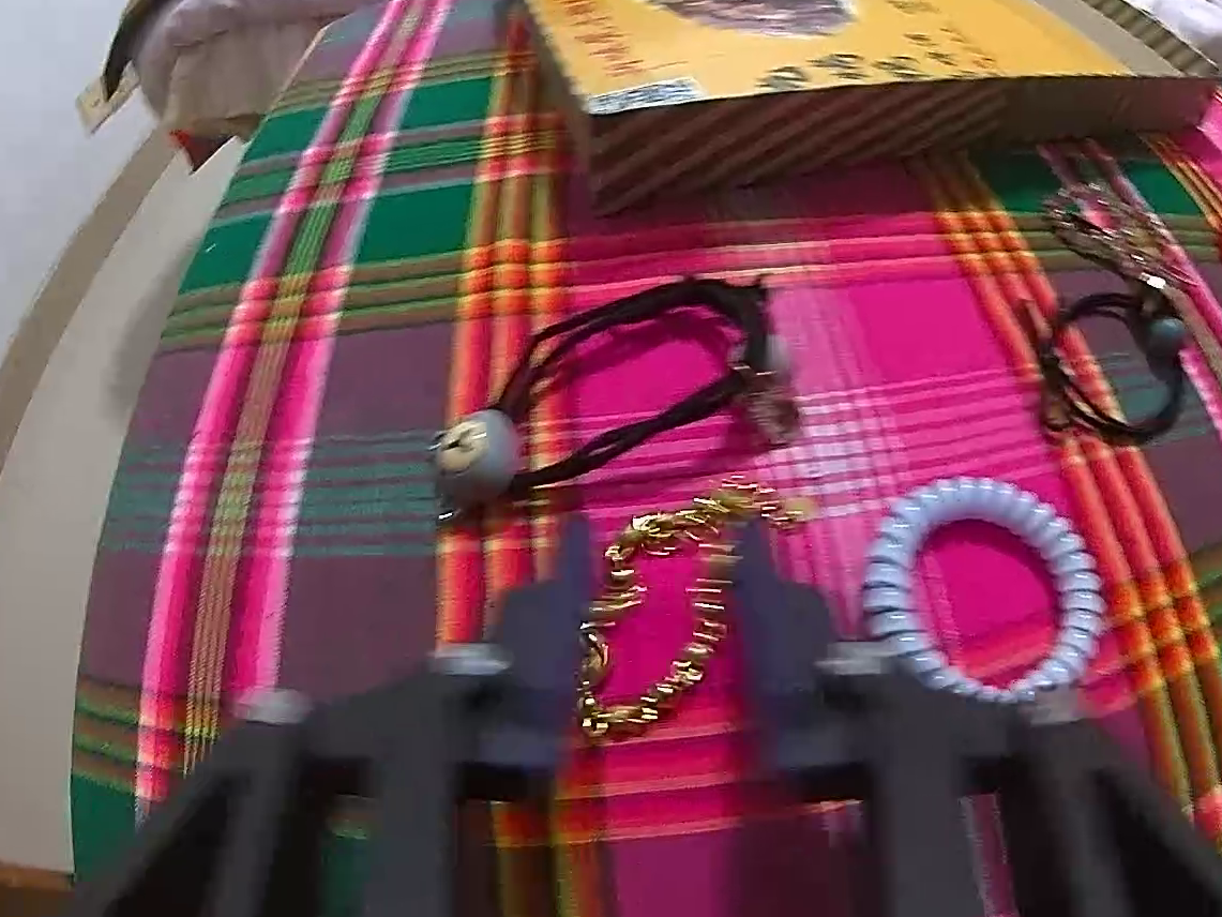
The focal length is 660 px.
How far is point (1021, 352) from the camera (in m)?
0.160
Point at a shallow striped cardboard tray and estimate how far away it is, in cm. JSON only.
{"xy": [713, 45], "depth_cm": 25.7}
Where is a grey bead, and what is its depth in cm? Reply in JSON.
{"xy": [474, 456], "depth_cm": 12.9}
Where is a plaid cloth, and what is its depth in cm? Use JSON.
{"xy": [278, 524], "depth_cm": 13.1}
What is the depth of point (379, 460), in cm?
14.2
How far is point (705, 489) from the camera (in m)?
0.138
